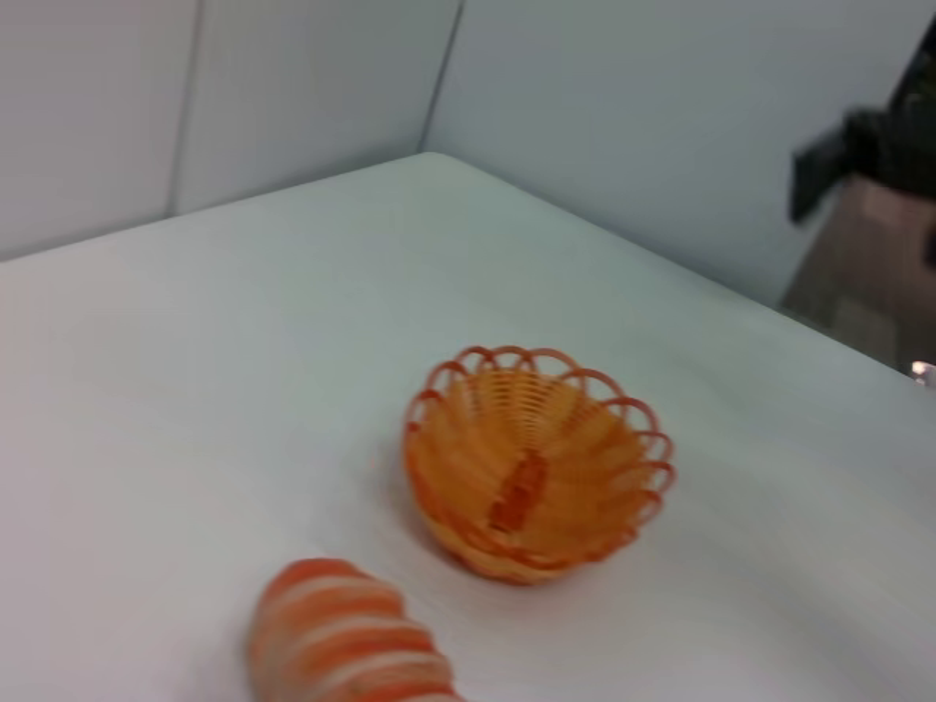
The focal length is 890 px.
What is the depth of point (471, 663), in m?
0.357
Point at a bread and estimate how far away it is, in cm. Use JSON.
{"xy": [344, 644], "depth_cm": 28.7}
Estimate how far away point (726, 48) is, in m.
0.788
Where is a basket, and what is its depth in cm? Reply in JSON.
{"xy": [440, 499], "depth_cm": 39.4}
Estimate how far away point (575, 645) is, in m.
0.385
